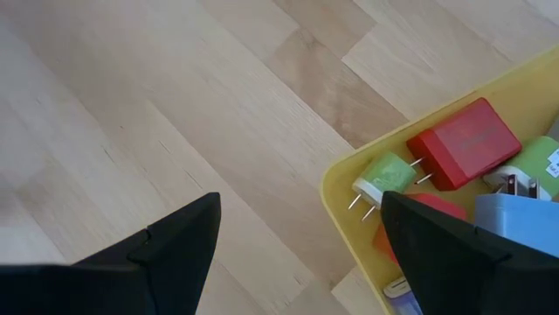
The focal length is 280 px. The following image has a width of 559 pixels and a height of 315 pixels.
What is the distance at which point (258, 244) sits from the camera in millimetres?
223

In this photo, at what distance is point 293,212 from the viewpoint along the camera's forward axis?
0.23m

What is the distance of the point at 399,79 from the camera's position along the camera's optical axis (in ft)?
0.77

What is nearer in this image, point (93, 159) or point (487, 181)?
point (487, 181)

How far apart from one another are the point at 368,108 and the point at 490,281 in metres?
0.19

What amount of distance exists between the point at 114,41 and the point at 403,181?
274 millimetres

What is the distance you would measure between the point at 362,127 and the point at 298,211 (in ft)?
0.28

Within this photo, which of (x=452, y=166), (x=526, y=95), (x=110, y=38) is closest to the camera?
(x=452, y=166)

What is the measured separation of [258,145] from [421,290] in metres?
0.17

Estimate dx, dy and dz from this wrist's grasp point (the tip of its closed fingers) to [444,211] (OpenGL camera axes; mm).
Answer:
(86, -13, -57)

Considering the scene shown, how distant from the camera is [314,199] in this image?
225mm

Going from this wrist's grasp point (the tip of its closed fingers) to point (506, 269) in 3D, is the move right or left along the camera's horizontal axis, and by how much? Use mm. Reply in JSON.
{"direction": "right", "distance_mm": 34}

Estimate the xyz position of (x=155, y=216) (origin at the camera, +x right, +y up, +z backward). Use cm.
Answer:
(-10.2, -4.8, -23.3)

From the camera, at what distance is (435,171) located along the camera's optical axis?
0.665ft

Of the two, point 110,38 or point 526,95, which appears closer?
point 526,95

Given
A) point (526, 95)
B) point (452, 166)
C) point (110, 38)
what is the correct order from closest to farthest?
point (452, 166) → point (526, 95) → point (110, 38)

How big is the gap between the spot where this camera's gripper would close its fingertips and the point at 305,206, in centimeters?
11.8

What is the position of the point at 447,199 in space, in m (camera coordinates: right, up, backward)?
(0.128, -0.031, -0.215)

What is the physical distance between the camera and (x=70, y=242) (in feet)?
0.77

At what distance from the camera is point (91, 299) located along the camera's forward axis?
0.04 meters

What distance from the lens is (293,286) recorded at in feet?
0.71

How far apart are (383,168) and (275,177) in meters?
0.08

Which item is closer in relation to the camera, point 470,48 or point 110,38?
point 470,48

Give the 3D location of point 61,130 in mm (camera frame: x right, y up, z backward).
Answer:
(-194, 24, -251)

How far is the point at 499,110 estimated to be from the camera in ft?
0.73

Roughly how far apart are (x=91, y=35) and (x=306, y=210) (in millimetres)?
253

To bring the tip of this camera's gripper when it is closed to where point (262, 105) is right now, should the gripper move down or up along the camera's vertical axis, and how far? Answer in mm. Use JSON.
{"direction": "up", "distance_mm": 63}
